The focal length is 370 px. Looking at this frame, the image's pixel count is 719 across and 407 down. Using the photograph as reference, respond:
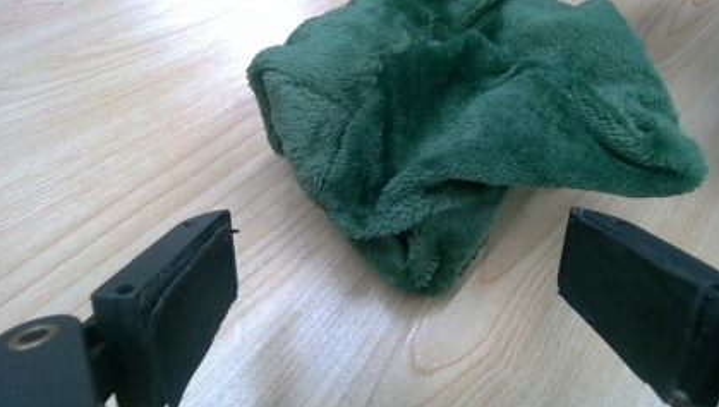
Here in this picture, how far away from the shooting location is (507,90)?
12.7cm

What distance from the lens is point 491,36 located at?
0.151 metres

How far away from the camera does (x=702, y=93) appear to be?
205 mm

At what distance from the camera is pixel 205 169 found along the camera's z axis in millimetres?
166

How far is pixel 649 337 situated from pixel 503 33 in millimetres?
125

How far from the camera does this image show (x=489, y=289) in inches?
5.66

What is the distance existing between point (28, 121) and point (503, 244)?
8.87 inches

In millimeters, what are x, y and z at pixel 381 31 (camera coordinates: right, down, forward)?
(8, -60, 130)

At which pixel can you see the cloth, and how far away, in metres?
[476, 143], 0.113 metres

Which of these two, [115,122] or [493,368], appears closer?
[493,368]

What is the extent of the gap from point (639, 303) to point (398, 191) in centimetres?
6.6

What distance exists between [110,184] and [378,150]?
12.0 centimetres

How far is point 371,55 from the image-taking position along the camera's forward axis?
0.407 ft

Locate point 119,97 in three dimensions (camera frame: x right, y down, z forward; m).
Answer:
(-0.121, -0.054, 0.186)

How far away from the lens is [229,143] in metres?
0.175

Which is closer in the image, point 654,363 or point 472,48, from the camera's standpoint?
point 654,363

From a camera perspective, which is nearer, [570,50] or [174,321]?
[174,321]

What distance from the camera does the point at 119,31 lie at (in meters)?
0.212
